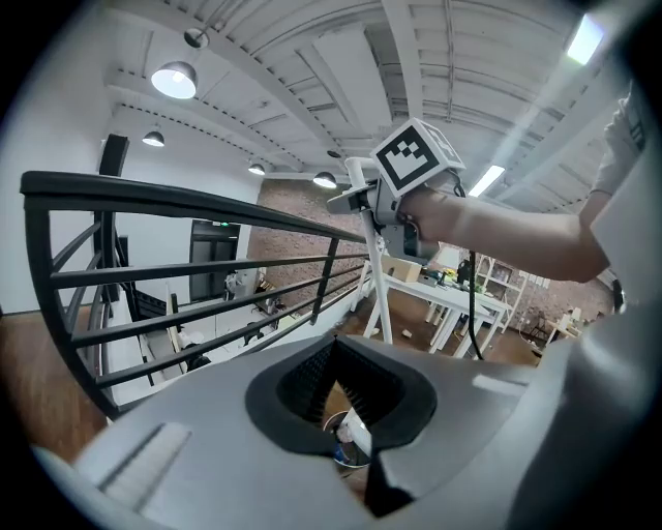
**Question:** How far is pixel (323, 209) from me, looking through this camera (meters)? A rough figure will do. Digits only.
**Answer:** 4.7

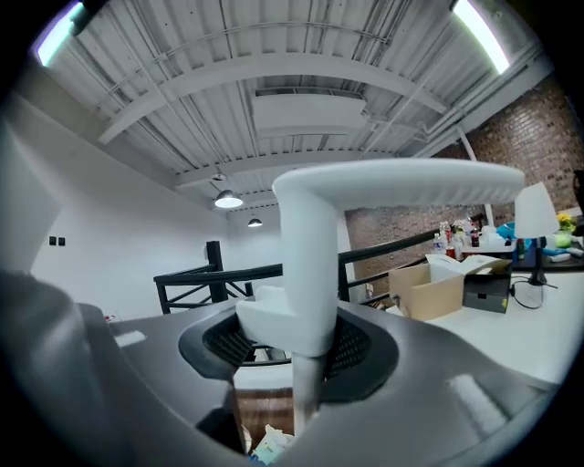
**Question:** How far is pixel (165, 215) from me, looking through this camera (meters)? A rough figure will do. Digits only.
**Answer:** 2.3

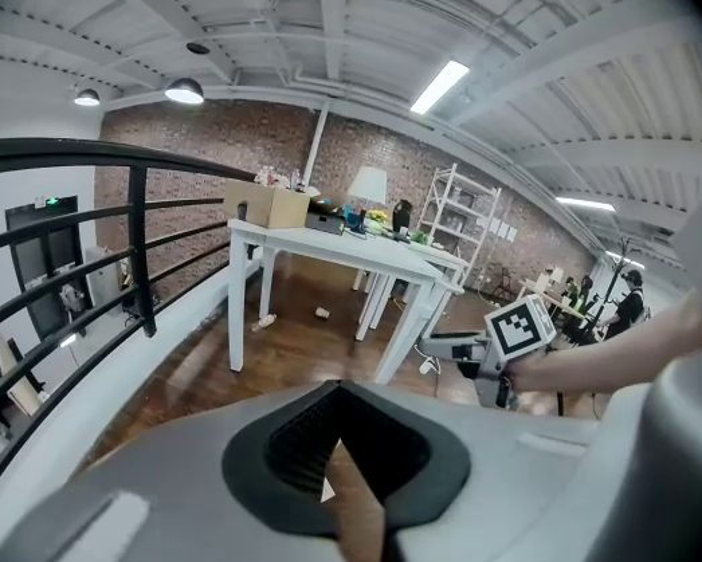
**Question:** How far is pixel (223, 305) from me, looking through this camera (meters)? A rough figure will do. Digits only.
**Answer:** 1.4

